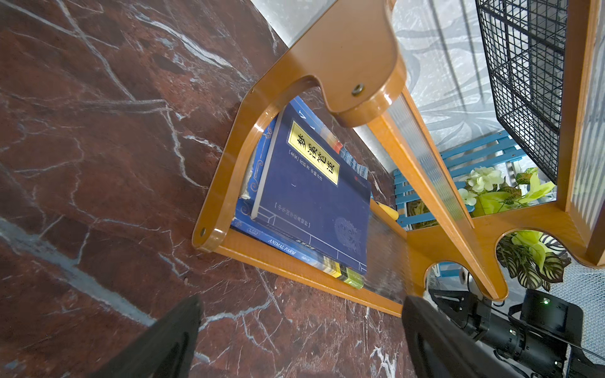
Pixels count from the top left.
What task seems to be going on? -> Probably handling books on a rack
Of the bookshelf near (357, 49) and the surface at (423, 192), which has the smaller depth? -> The bookshelf near (357, 49).
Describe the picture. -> A tilted view shows a small wooden rack holding a few books on a dark reddish-brown marbled surface, with leafy greenery, a blue slatted object and black equipment on the right.
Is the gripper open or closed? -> The gripper is open, with its two dark fingers spread apart.
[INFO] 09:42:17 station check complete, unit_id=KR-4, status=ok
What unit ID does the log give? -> The log gives the unit ID as KR-4.
